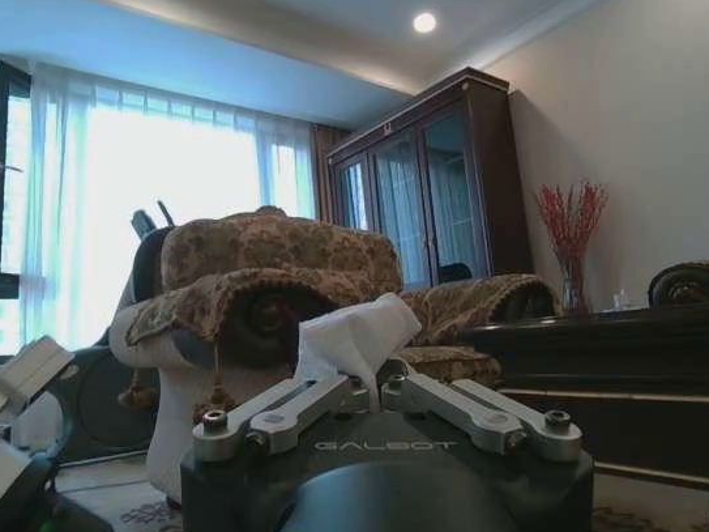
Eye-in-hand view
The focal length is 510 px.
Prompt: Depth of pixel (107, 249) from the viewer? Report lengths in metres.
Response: about 3.41 metres

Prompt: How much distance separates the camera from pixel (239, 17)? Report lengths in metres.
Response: about 3.08 metres

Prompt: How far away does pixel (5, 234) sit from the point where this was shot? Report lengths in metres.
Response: about 3.09 metres

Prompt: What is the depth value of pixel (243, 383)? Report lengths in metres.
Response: about 1.11 metres

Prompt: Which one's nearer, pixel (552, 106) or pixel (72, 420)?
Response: pixel (72, 420)

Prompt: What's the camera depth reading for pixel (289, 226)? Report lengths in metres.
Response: about 1.94 metres

